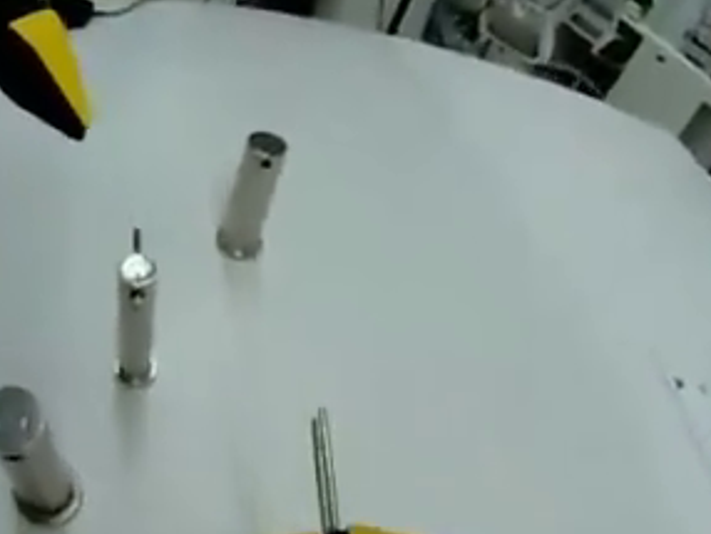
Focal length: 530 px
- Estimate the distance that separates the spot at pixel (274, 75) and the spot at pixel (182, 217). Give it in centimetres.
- 20.3 centimetres
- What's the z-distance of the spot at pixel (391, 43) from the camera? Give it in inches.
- 22.8 inches
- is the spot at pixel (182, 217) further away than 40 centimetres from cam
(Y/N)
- N
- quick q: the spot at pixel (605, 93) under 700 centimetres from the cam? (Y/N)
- Y
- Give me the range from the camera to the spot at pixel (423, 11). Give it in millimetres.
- 1994 millimetres
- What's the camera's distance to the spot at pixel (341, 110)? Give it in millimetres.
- 419 millimetres
